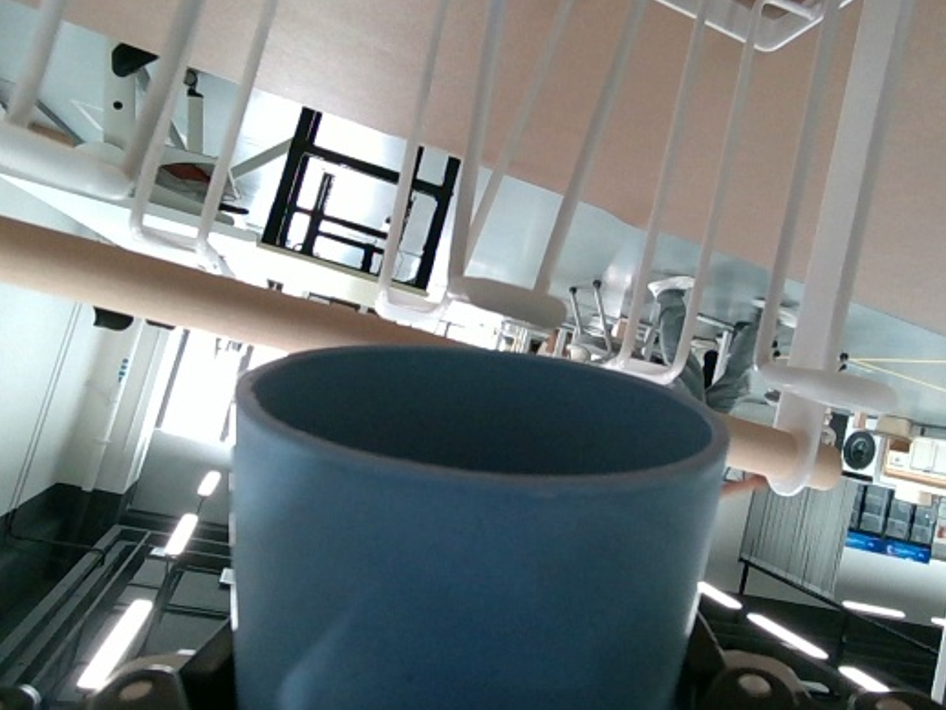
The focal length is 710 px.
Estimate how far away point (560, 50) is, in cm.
33.5
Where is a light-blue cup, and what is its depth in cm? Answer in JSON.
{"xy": [471, 529], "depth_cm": 7.8}
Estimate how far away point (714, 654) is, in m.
0.118
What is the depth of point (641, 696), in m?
0.092
